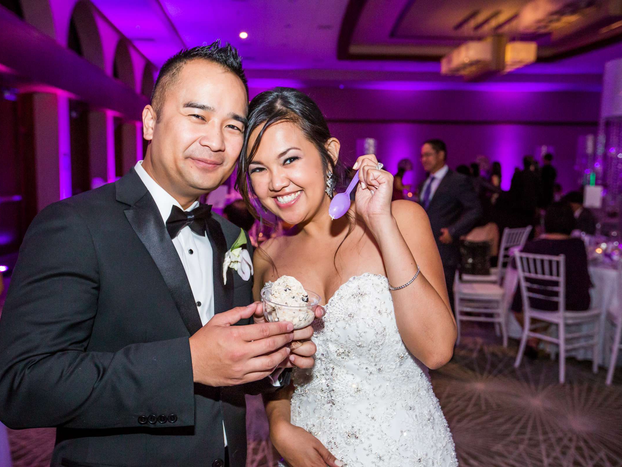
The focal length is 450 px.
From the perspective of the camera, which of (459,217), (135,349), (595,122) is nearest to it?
(135,349)

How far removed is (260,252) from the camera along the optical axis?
1934 mm

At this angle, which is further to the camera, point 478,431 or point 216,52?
point 478,431

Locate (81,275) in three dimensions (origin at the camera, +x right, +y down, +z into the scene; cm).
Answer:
(-55, 10, 107)

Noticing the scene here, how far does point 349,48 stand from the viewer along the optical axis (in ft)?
35.3

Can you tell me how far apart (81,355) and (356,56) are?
11.4 metres

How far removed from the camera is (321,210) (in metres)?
1.87

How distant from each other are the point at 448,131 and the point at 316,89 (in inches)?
167

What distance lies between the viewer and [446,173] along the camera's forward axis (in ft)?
16.6

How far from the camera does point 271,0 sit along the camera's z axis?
7401 mm

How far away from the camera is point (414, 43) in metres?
10.8

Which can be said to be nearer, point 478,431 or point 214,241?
point 214,241

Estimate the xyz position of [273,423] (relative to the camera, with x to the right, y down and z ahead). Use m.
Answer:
(-0.14, 0.69, 1.63)

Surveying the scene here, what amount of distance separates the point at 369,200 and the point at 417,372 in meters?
0.72

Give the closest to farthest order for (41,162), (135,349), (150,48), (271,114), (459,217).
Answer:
(135,349)
(271,114)
(459,217)
(41,162)
(150,48)

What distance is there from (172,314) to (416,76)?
13035 mm

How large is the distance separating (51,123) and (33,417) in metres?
6.93

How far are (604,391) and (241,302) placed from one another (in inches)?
160

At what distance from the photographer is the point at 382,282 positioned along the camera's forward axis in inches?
63.9

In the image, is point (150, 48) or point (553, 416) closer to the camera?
point (553, 416)

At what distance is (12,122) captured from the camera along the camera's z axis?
704cm

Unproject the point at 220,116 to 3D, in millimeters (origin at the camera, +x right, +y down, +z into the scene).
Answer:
(-270, -346, 1334)

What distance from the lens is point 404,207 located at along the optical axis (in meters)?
1.64
